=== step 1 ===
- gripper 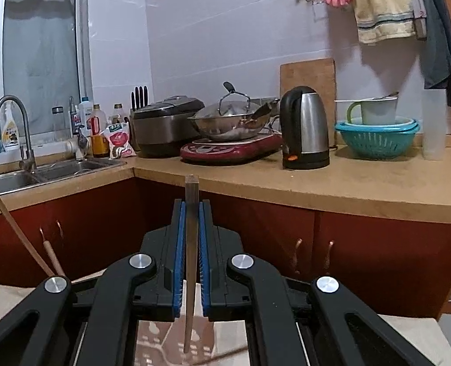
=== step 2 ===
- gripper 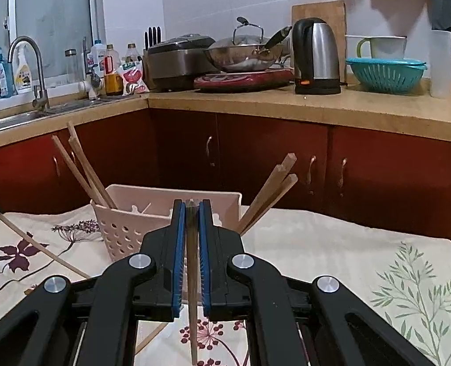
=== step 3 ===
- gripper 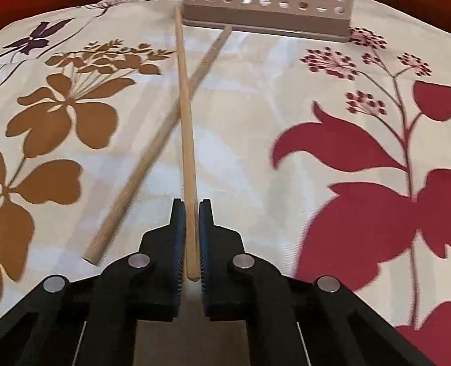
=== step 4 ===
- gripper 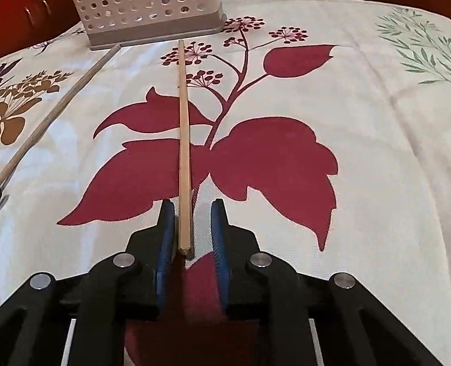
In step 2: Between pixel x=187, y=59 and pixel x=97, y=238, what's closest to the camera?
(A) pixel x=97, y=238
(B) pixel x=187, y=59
A
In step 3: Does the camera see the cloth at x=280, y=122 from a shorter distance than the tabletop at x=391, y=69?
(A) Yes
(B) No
A
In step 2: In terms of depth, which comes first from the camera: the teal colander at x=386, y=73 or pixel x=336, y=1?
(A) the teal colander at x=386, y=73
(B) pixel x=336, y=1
A
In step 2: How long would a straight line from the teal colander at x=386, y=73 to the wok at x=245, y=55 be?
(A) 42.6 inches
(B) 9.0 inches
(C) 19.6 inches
C
